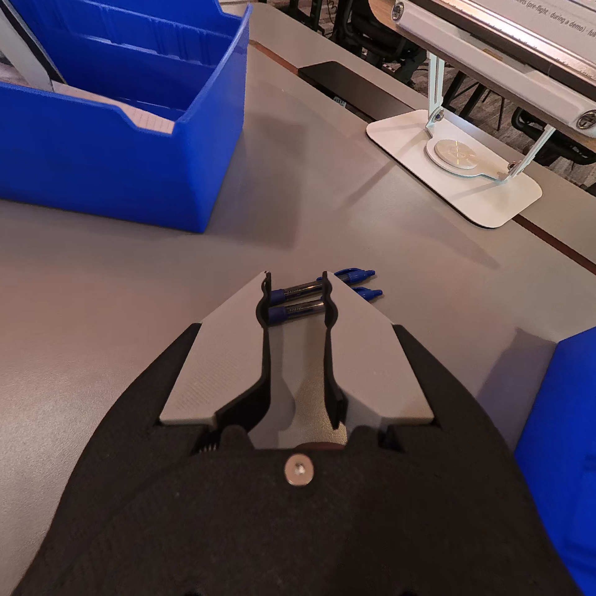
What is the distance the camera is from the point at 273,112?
0.34m

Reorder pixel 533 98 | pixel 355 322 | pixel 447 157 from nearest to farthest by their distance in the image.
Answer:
pixel 355 322, pixel 533 98, pixel 447 157

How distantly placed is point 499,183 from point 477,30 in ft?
0.63

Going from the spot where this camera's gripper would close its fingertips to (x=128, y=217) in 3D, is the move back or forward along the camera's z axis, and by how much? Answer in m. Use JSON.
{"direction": "forward", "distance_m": 0.061}

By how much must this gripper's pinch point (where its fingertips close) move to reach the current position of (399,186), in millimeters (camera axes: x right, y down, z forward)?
(126, -123, 156)

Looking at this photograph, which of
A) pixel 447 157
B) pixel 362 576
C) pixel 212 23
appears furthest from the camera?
pixel 447 157

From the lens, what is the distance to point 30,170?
0.580 ft

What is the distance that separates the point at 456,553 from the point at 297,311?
0.16 metres

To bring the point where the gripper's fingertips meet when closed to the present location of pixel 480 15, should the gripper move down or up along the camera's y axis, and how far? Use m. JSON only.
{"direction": "up", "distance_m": 0.218}

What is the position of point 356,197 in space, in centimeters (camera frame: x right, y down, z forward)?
(6.7, -11.5, 28.7)

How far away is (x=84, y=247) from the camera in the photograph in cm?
20.3

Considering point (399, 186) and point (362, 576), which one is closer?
point (362, 576)

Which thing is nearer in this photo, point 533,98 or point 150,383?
point 150,383

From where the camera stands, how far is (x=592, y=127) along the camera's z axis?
179mm

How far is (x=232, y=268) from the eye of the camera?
0.707 ft

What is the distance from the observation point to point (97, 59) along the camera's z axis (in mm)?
270

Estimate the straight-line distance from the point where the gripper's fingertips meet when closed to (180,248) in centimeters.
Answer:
12.3

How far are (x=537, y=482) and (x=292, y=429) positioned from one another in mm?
144

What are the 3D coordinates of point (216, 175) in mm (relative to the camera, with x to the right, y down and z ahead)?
(-74, -111, 226)

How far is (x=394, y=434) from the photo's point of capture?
6.0 centimetres

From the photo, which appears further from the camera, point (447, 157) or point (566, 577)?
point (447, 157)

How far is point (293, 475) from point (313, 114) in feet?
1.42

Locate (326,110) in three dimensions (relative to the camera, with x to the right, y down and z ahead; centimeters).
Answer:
(4.3, -27.9, 37.1)

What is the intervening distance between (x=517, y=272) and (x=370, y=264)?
6.61 inches

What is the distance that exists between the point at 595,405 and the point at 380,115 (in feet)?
1.40

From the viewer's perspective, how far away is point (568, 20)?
0.585 feet

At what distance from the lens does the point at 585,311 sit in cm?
25.6
